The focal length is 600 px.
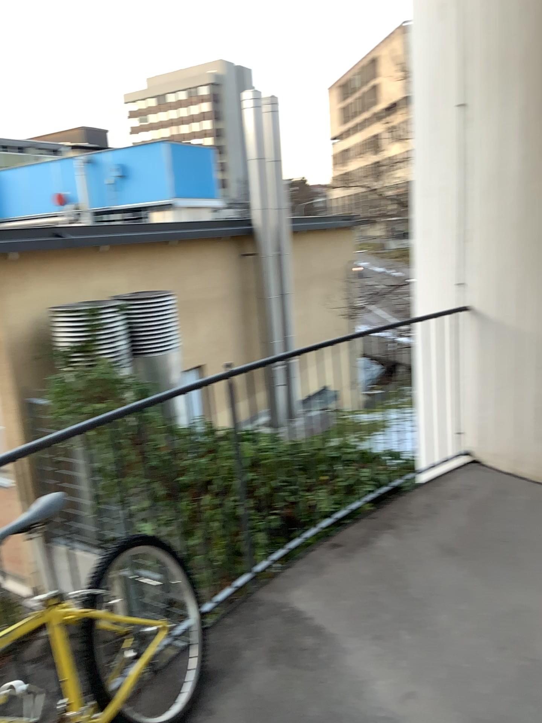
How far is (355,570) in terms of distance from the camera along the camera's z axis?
9.14ft

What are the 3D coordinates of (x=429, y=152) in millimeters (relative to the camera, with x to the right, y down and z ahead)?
(1047, -1320, 3932)

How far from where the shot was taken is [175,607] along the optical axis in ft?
7.19

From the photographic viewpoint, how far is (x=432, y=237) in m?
3.99

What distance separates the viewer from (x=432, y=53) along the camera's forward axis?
12.6 feet

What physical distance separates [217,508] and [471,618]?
3.68 ft

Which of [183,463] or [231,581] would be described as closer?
[183,463]

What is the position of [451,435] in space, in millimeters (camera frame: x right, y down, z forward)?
(1256, 562, 4133)

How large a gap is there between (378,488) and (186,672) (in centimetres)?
158

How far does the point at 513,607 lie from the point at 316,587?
0.83 meters

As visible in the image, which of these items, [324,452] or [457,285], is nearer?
[324,452]

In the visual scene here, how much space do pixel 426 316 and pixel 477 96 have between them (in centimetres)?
140

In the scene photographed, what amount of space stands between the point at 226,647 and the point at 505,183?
2.81 metres

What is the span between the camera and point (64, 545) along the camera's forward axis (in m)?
1.87

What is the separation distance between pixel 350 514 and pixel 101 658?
175 centimetres

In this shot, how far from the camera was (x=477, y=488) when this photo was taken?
351cm

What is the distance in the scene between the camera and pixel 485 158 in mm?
3492

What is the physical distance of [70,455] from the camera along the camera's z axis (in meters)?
1.97

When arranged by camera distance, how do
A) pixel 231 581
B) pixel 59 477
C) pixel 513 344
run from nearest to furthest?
pixel 59 477 → pixel 231 581 → pixel 513 344

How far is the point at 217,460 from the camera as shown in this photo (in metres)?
2.58

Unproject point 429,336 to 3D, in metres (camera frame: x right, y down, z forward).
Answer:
(1.12, -0.12, 4.21)

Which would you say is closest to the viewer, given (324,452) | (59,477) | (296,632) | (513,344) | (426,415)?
(59,477)
